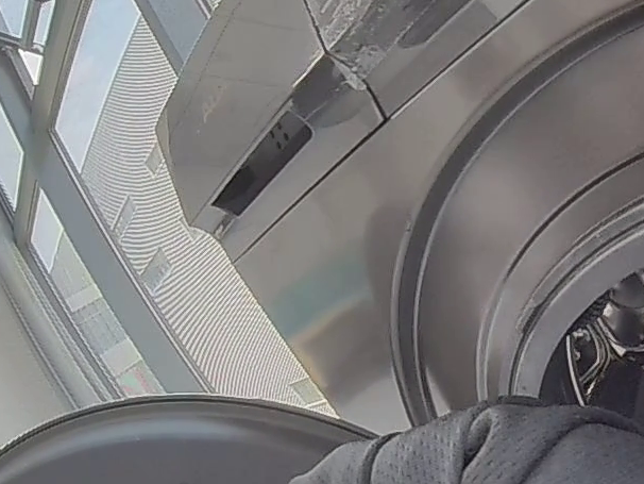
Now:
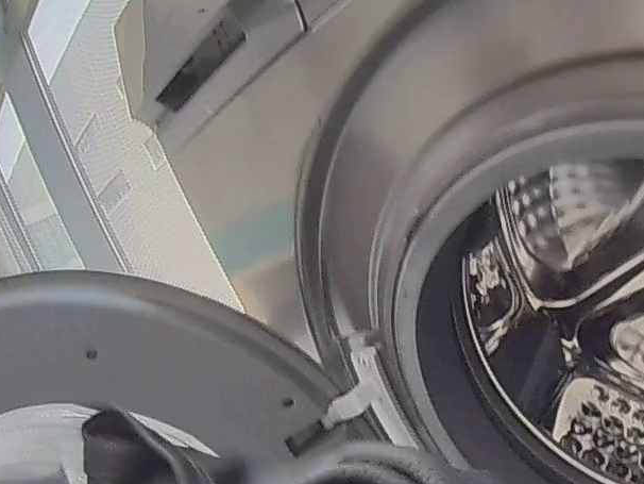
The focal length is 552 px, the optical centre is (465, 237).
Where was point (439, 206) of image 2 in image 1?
[558, 298]
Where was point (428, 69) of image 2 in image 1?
[532, 148]
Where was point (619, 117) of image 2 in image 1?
out of view
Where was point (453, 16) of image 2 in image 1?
[557, 88]
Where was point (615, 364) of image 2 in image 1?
out of view
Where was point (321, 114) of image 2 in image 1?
[411, 206]
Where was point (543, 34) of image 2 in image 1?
out of view
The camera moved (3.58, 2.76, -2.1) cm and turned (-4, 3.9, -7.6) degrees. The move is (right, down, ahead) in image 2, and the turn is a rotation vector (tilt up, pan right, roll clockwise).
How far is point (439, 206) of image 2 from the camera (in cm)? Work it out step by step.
Match in image 1: (558, 298)
Lens distortion: small
Corrected for the turn = (558, 298) rotated by (4, -3.9, 7.6) degrees = (513, 268)
Shift in x = 513 - 439 = 74 px
Pixels from centre = 513 - 465 = 48 px
Depth = (focal length × move right - pixels from centre × move ahead) / shift = (552 × 3.58 - 48 × (-2.1)) / 74 = (1976.16 - (-100.8)) / 74 = 2076.96 / 74 = 28.1 cm
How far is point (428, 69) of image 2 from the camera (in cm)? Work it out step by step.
Match in image 1: (532, 148)
Lens distortion: small
Corrected for the turn = (532, 148) rotated by (4, -3.9, 7.6) degrees = (509, 116)
Shift in x = 509 - 428 = 81 px
Pixels from centre = 509 - 465 = 44 px
Depth = (focal length × move right - pixels from centre × move ahead) / shift = (552 × 3.58 - 44 × (-2.1)) / 81 = (1976.16 - (-92.4)) / 81 = 2068.56 / 81 = 25.5 cm
